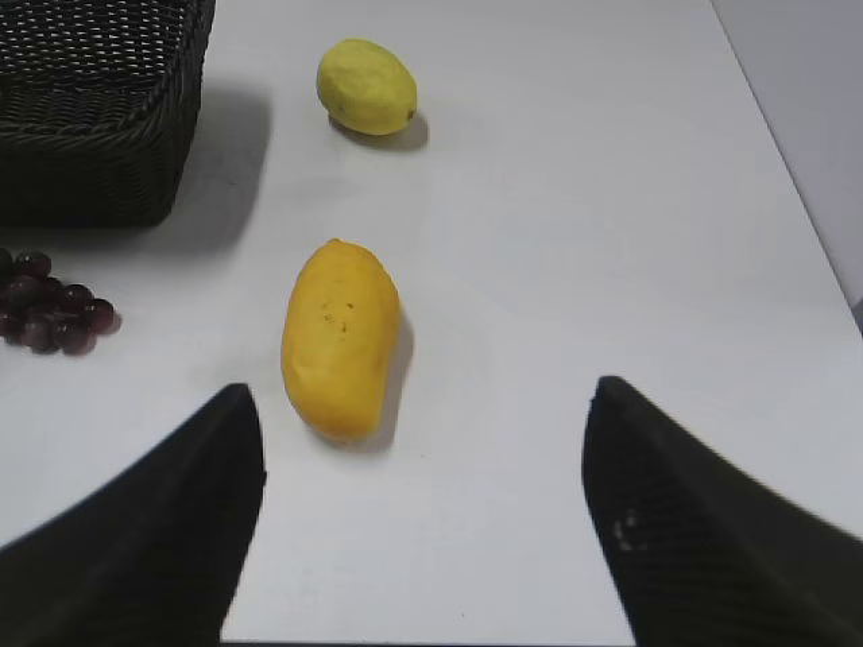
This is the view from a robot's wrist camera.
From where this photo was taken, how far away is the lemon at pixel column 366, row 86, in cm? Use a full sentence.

Seen from the camera, the lemon at pixel column 366, row 86 lies at a depth of 46.5 centimetres.

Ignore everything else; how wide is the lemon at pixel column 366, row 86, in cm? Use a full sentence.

The true width of the lemon at pixel column 366, row 86 is 7.5 centimetres.

